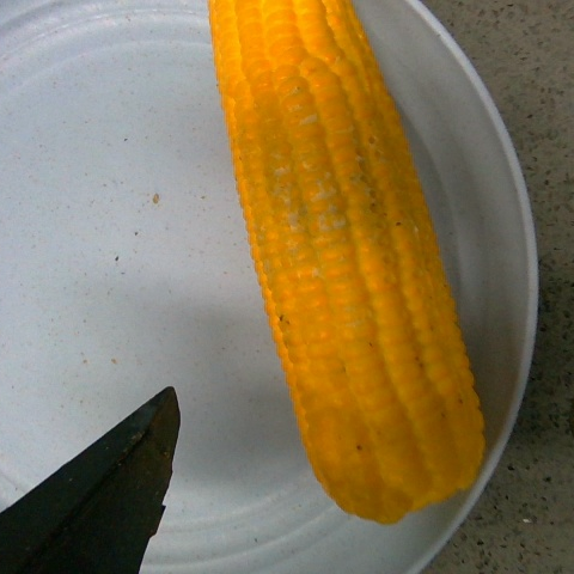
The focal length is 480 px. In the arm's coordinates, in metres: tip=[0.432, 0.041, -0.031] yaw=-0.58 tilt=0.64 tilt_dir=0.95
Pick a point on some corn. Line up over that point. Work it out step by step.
Corn: pixel (356, 293)
Going straight down, the gripper lands at: (360, 396)
Gap right in the image ≈ -0.002 m
Gap up in the image ≈ 0.023 m
Image right, in the arm's axes = (cos(yaw), sin(yaw)) = (cos(-0.58), sin(-0.58)) = (0.836, -0.548)
Image up, in the arm's axes = (-sin(yaw), cos(yaw)) = (0.548, 0.836)
Move = gap right × image right + gap up × image up = -0.002 × (0.836, -0.548) + 0.023 × (0.548, 0.836) = (0.011, 0.020) m
New position = tip + move = (0.432, 0.041) + (0.011, 0.020) = (0.443, 0.061) m
Length of the move = √(0.011² + 0.020²) = 0.023 m
Already lined up (within 0.02 m)? 0.023 ≥ 0.02, so no
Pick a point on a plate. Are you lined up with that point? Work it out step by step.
Plate: pixel (102, 286)
Going straight down, the gripper lands at: (360, 396)
Gap right in the image ≈ -0.079 m
Gap up in the image ≈ 0.029 m
Image right, in the arm's axes = (cos(yaw), sin(yaw)) = (cos(-0.58), sin(-0.58)) = (0.836, -0.548)
Image up, in the arm's axes = (-sin(yaw), cos(yaw)) = (0.548, 0.836)
Move = gap right × image right + gap up × image up = -0.079 × (0.836, -0.548) + 0.029 × (0.548, 0.836) = (-0.050, 0.068) m
New position = tip + move = (0.432, 0.041) + (-0.050, 0.068) = (0.382, 0.109) m
Length of the move = √((-0.050)² + 0.068²) = 0.084 m
Lined up (within 0.02 m)? 0.084 ≥ 0.02, so no
